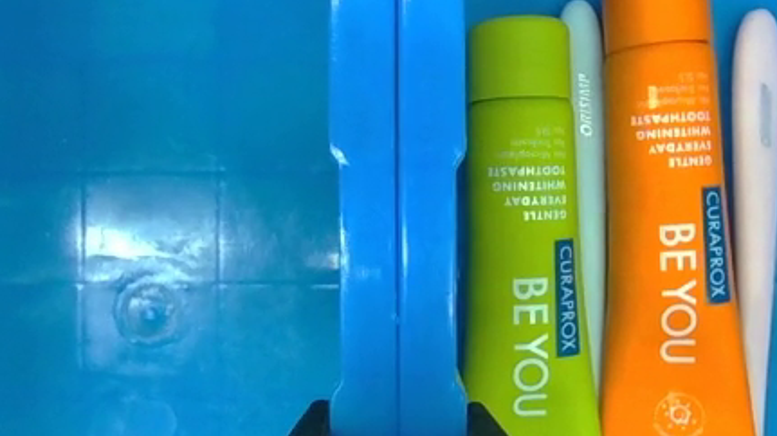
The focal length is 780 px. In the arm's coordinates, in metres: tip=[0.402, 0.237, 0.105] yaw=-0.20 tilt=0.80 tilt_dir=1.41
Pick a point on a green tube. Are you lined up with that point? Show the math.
Green tube: pixel (530, 382)
Going straight down, the gripper lands at: (401, 415)
Offset right in the picture ≈ 0.034 m
Offset up in the picture ≈ -0.004 m
Picture right, in the arm's axes = (cos(yaw), sin(yaw)) = (cos(-0.20), sin(-0.20)) = (0.980, -0.199)
Picture up, in the arm's axes = (-sin(yaw), cos(yaw)) = (0.199, 0.980)
Move = offset right × picture right + offset up × picture up = 0.034 × (0.980, -0.199) + (-0.004) × (0.199, 0.980) = (0.033, -0.011) m
Target = tip + move = (0.402, 0.237) + (0.033, -0.011) = (0.435, 0.226) m
Length of the move = √(0.033² + (-0.011)²) = 0.035 m
Lined up (within 0.02 m)? 0.035 ≥ 0.02, so no
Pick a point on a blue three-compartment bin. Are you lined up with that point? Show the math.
Blue three-compartment bin: pixel (53, 18)
Going straight down, the gripper lands at: (401, 415)
Offset right in the picture ≈ -0.109 m
Offset up in the picture ≈ 0.103 m
Picture right, in the arm's axes = (cos(yaw), sin(yaw)) = (cos(-0.20), sin(-0.20)) = (0.980, -0.199)
Picture up, in the arm's axes = (-sin(yaw), cos(yaw)) = (0.199, 0.980)
Move = offset right × picture right + offset up × picture up = -0.109 × (0.980, -0.199) + 0.103 × (0.199, 0.980) = (-0.086, 0.123) m
Target = tip + move = (0.402, 0.237) + (-0.086, 0.123) = (0.316, 0.360) m
Length of the move = √((-0.086)² + 0.123²) = 0.150 m
Lined up (within 0.02 m)? 0.150 ≥ 0.02, so no
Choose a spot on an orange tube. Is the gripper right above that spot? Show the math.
Orange tube: pixel (678, 433)
Going straight down, the gripper lands at: (401, 415)
Offset right in the picture ≈ 0.076 m
Offset up in the picture ≈ -0.019 m
Picture right, in the arm's axes = (cos(yaw), sin(yaw)) = (cos(-0.20), sin(-0.20)) = (0.980, -0.199)
Picture up, in the arm's axes = (-sin(yaw), cos(yaw)) = (0.199, 0.980)
Move = offset right × picture right + offset up × picture up = 0.076 × (0.980, -0.199) + (-0.019) × (0.199, 0.980) = (0.071, -0.034) m
Target = tip + move = (0.402, 0.237) + (0.071, -0.034) = (0.473, 0.203) m
Length of the move = √(0.071² + (-0.034)²) = 0.079 m
Lined up (within 0.02 m)? 0.079 ≥ 0.02, so no
